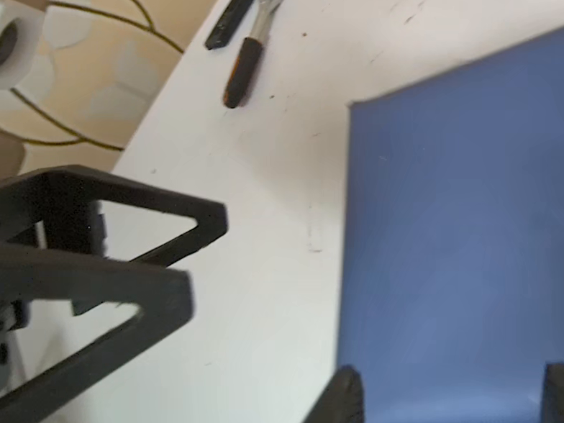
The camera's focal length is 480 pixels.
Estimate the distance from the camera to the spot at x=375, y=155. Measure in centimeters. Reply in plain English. Looks like 22.6cm.
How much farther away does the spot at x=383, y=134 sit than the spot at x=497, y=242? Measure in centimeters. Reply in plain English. 5.8cm behind.
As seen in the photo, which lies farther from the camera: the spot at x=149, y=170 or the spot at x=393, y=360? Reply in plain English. The spot at x=149, y=170, I'd say.
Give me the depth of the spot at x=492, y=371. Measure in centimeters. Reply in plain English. I'd say 15.8cm.
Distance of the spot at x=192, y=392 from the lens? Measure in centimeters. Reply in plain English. About 41.0cm from the camera.
